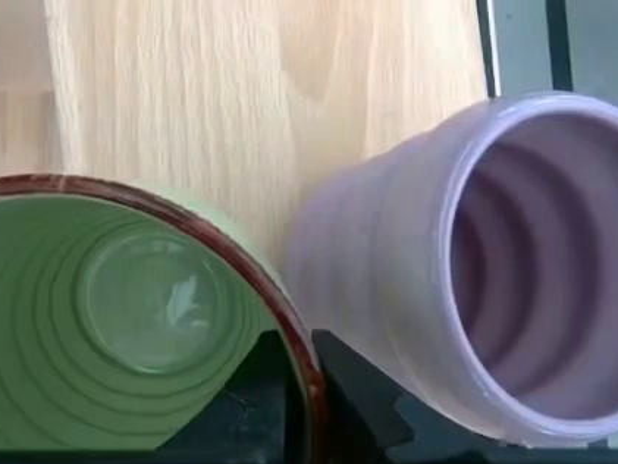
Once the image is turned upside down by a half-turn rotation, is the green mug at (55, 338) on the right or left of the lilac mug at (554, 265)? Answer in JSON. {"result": "right"}
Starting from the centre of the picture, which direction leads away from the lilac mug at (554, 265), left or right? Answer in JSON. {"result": "left"}
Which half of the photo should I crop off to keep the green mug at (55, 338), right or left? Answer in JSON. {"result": "right"}
